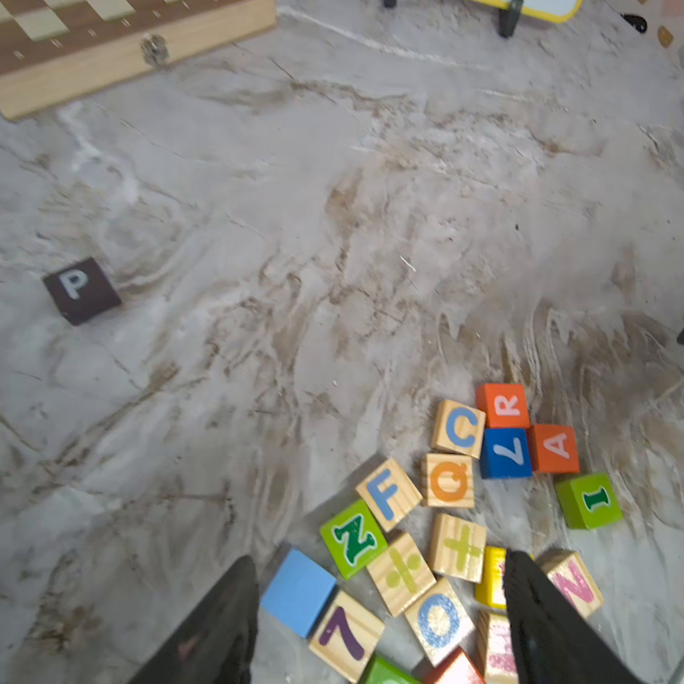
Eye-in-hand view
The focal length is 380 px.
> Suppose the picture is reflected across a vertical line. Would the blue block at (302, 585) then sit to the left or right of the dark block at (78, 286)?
Left.
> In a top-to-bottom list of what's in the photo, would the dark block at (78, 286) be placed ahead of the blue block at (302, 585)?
Yes.
